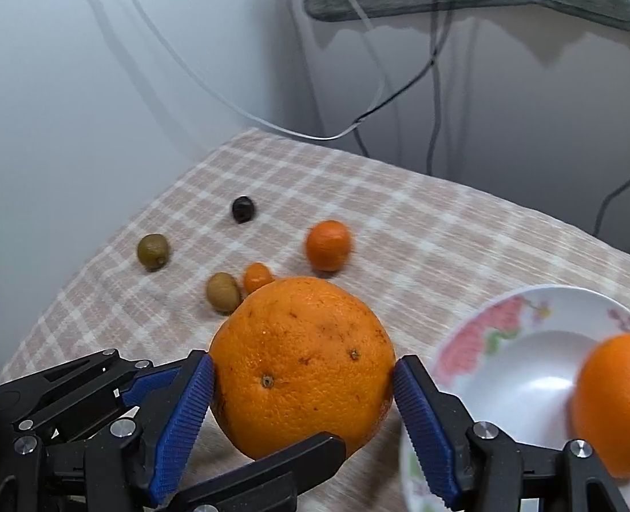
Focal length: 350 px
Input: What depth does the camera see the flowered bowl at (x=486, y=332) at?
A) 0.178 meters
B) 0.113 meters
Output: A)
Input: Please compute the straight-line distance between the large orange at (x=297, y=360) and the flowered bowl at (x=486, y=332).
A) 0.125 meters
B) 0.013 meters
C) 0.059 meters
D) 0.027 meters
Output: A)
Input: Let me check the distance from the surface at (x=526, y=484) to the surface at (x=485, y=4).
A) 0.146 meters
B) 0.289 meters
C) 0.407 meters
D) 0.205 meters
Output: C)
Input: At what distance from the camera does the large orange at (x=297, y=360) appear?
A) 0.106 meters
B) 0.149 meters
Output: A)
